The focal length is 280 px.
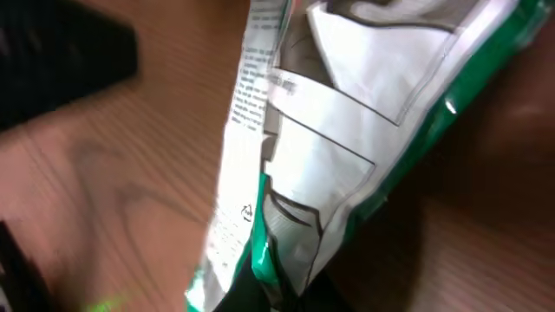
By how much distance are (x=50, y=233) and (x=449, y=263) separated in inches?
14.64

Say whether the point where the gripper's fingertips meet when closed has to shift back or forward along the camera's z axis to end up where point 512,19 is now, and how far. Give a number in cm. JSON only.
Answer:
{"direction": "back", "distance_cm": 1.8}

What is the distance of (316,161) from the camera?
81 millimetres

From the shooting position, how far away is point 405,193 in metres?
0.123

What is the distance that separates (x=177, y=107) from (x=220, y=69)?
0.150 feet

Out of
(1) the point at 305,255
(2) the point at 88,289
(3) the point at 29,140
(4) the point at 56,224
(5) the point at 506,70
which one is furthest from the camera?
(3) the point at 29,140

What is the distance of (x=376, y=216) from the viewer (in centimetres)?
12.9

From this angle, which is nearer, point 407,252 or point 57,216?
point 407,252

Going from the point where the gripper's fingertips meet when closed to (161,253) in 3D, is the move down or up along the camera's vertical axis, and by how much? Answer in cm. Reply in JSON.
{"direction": "down", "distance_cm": 3.8}

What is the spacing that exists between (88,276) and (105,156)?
0.115m

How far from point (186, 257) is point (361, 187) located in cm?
15.4

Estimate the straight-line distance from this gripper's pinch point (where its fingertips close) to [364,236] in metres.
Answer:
0.056

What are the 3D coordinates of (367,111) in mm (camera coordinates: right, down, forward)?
(26, -12, 80)

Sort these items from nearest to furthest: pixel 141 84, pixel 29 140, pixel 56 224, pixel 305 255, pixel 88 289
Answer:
pixel 305 255 → pixel 141 84 → pixel 88 289 → pixel 56 224 → pixel 29 140

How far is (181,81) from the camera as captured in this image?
198 mm

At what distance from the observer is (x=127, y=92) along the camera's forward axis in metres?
0.232

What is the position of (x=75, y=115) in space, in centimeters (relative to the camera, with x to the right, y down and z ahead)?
(-20.1, -3.9, 28.0)

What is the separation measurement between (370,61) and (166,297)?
209 mm

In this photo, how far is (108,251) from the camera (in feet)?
0.801

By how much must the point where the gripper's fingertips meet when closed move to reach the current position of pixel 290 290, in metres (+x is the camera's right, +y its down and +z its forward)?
(0.004, -0.005, -0.033)

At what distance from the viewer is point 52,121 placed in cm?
30.7

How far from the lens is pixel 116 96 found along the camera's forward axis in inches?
9.50

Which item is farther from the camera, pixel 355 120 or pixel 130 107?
pixel 130 107

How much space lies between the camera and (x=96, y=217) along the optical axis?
255 millimetres

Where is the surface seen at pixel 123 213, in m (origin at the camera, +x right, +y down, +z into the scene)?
(-0.126, 0.049, 0.234)

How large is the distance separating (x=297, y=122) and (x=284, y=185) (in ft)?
0.062

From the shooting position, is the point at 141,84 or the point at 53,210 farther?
the point at 53,210
